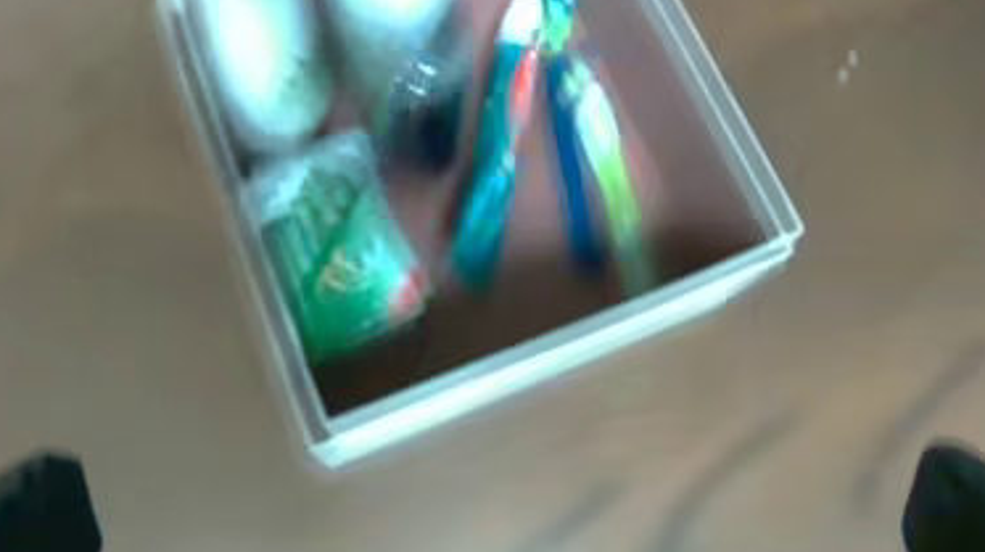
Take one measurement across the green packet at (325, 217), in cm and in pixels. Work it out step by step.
Physical span: about 8.9 cm
Edge pixels: (299, 153), (374, 336)
Span in the image = sqrt((374 - 299)^2 + (336 - 153)^2) = 198 px
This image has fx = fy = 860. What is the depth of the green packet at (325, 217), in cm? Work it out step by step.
Distance = focal length * physical span / span in the image = 860 * 8.9 / 198 = 38.7 cm
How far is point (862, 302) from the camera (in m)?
0.414
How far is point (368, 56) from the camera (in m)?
0.323
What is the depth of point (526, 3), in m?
0.442
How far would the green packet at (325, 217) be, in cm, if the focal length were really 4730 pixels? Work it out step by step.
Distance = focal length * physical span / span in the image = 4730 * 8.9 / 198 = 212.6 cm
